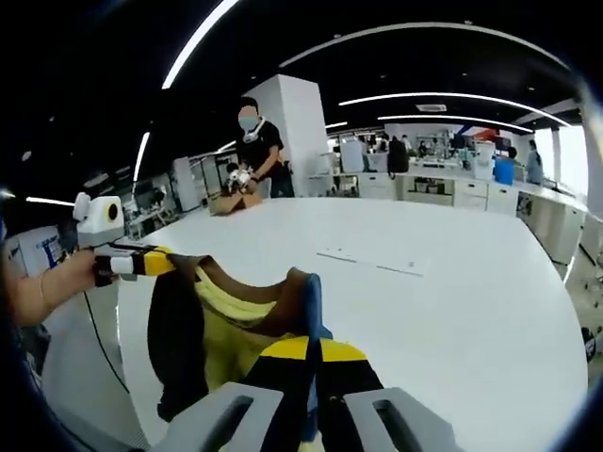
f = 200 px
which one is more distant the point at (363, 176) or the point at (313, 217)
the point at (363, 176)

Can you tell how far the point at (204, 195) is from the camera?
527.8 centimeters

Estimate the camera's range to the point at (452, 174).
183.6 centimeters

Can you tell how far the point at (312, 252) is from the camera?
56.2 centimeters

what is distance between the point at (363, 176) and the point at (313, 217)
157.5 centimeters

Find the distance between the point at (312, 252) and the point at (452, 174).
229.5 centimeters

Work out how far the point at (315, 295) is from the camera's viewpoint.
13.3 centimeters

